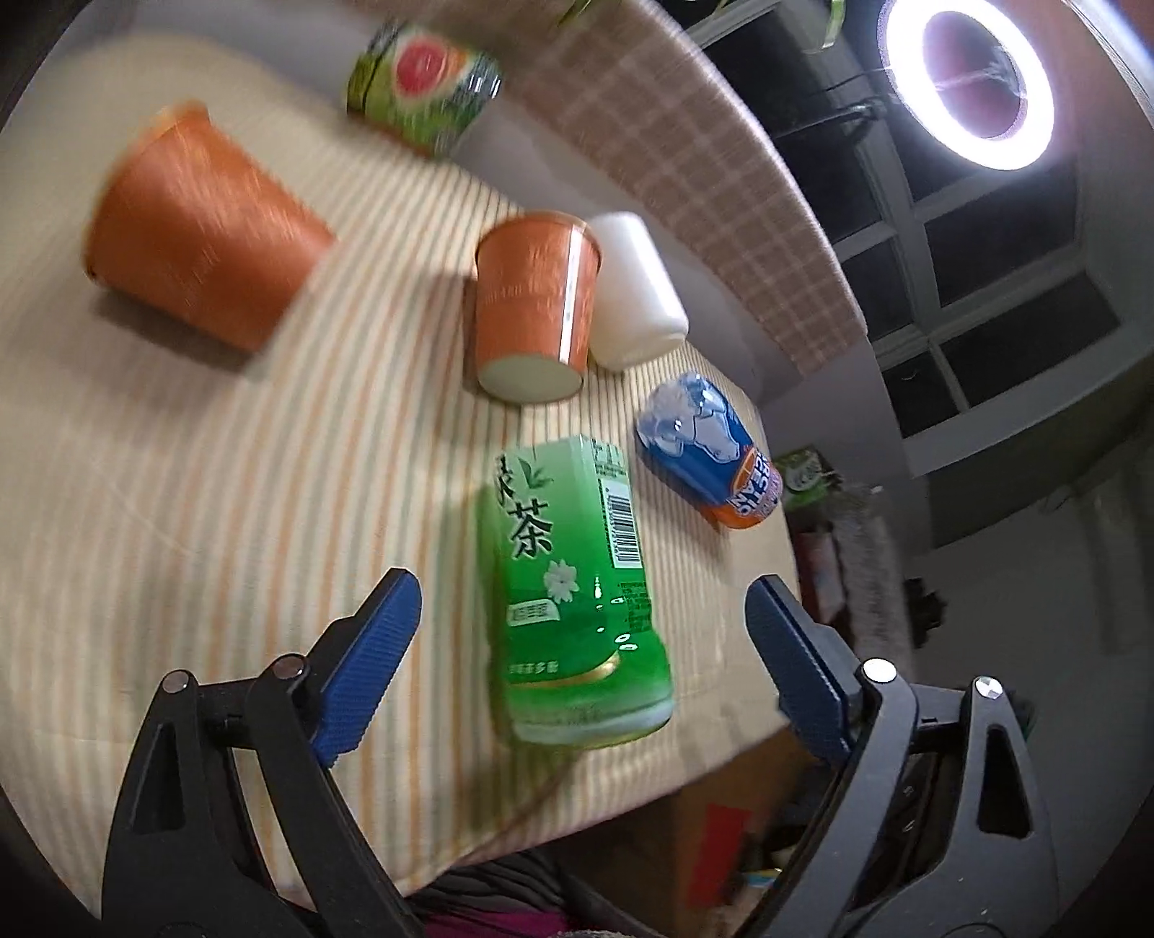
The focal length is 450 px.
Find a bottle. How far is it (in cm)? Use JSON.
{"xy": [583, 662], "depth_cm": 13.8}
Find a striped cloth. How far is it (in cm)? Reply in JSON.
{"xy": [198, 503], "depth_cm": 10.6}
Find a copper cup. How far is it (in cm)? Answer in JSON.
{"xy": [230, 271], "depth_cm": 9.4}
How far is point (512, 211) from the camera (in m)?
0.31
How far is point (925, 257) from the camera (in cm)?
117.4
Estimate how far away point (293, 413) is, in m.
0.14
